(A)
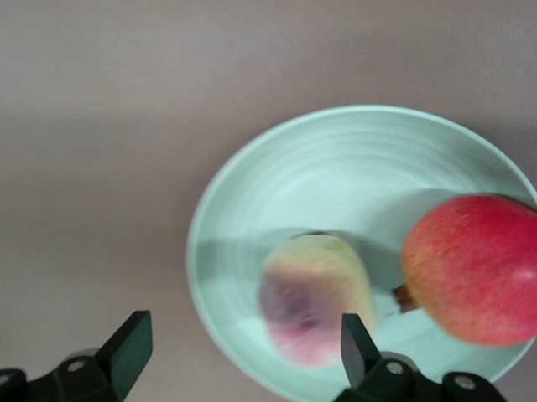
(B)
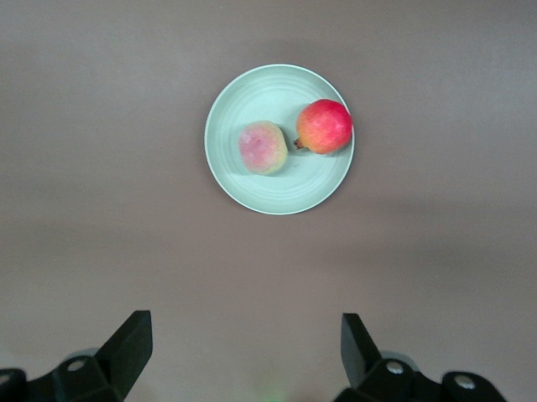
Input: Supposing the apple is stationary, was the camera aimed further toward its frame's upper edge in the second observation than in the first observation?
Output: No
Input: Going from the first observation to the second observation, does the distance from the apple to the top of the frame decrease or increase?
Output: Decrease
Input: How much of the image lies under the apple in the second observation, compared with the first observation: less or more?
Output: More
